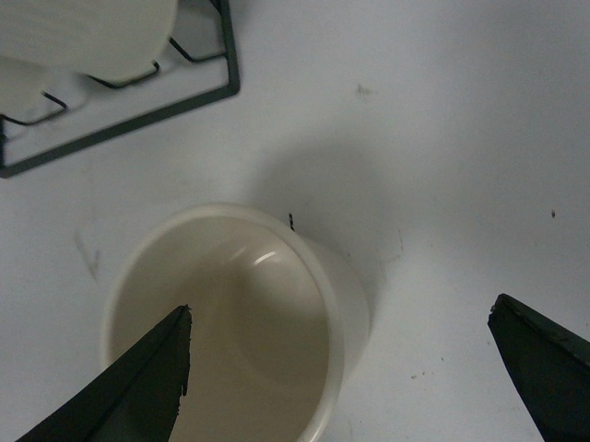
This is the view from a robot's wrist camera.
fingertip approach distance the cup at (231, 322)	8.5 cm
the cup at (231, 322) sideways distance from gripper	left 4.6 cm
